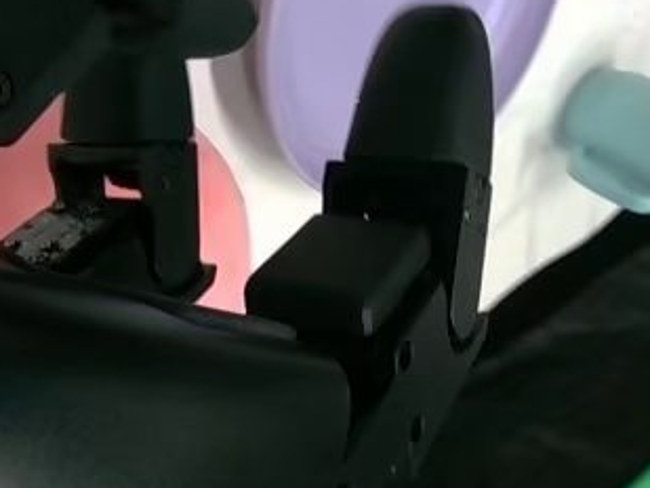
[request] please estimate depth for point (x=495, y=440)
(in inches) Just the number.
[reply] 37.4
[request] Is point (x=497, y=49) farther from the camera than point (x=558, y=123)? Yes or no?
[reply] no
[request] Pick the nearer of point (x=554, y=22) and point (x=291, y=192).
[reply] point (x=291, y=192)
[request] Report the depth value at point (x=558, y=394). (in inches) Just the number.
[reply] 38.6
